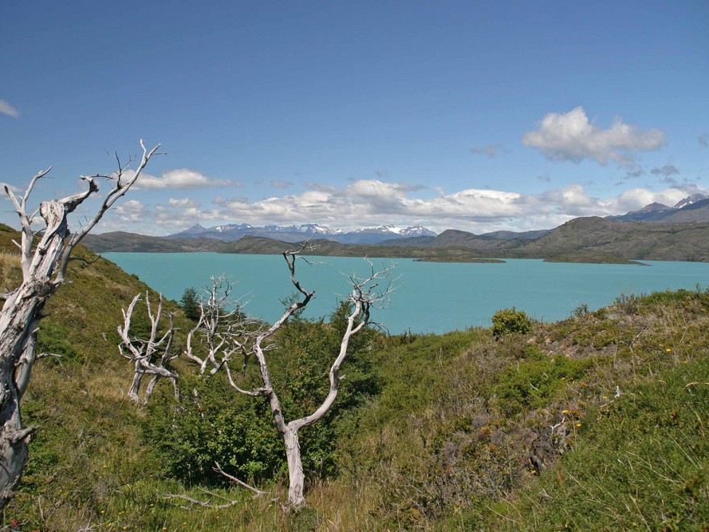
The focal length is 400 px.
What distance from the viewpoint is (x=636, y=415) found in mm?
5415

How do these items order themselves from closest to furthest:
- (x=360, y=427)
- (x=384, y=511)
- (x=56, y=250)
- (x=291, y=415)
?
(x=56, y=250) → (x=384, y=511) → (x=291, y=415) → (x=360, y=427)

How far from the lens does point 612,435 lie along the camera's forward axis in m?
5.20

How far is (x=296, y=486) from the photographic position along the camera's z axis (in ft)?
24.9

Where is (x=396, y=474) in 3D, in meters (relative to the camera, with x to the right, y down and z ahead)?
(0.71, 3.58, 6.83)

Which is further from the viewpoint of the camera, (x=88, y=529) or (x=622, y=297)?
(x=622, y=297)

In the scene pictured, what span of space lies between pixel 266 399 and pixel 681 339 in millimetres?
8764

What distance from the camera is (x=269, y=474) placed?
29.0 ft

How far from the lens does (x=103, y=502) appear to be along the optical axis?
6232 millimetres

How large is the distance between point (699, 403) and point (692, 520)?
2.13 meters

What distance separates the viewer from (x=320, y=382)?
421 inches

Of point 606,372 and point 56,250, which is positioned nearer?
point 56,250

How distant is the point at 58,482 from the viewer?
20.0ft

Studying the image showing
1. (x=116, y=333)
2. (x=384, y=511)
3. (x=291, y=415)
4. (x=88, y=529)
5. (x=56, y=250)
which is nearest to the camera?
(x=56, y=250)

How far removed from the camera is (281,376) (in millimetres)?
11820

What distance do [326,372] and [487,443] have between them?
4.58 m

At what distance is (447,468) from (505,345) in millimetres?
8343

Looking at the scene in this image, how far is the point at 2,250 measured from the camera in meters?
24.5

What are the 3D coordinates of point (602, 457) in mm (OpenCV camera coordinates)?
(2783, 2159, 4589)

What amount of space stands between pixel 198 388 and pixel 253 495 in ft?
12.9

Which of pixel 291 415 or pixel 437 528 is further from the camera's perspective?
pixel 291 415

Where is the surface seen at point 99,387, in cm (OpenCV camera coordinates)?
(-942, 448, 1424)

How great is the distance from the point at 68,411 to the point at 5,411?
9249mm
